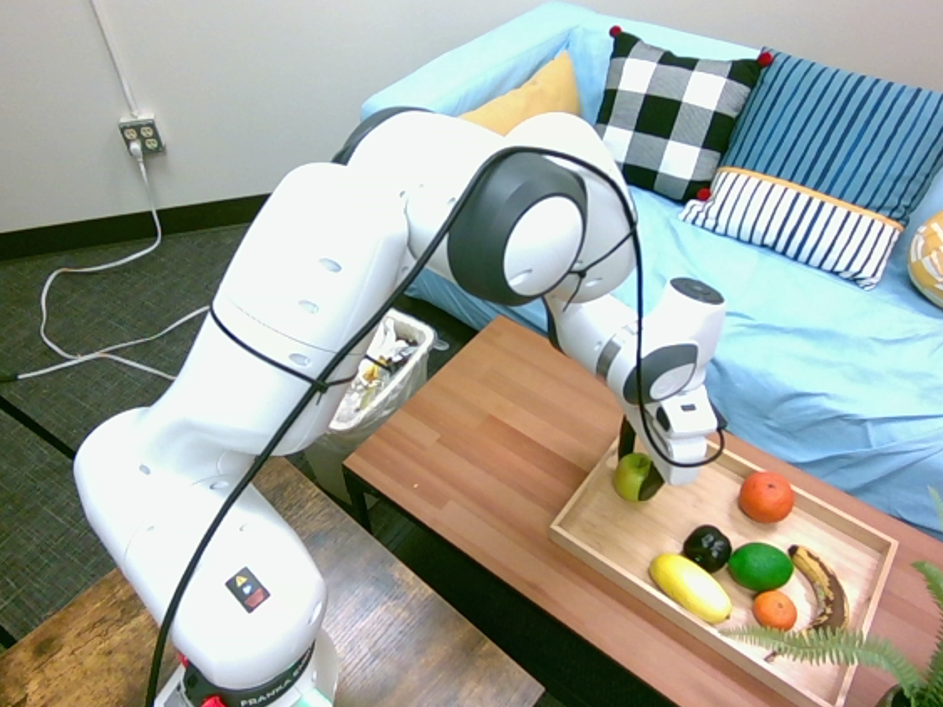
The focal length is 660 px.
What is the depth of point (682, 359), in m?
0.76
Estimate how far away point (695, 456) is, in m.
0.84
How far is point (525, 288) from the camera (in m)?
0.44
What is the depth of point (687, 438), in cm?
83.8
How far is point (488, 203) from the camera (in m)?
0.41
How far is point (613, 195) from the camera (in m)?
0.53
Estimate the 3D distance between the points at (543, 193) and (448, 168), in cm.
6.9
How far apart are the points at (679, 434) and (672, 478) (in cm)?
6.7
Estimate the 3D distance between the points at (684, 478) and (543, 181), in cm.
57.4
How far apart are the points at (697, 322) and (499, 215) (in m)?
0.45
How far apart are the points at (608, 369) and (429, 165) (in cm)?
41.2
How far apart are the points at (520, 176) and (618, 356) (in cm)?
39.8
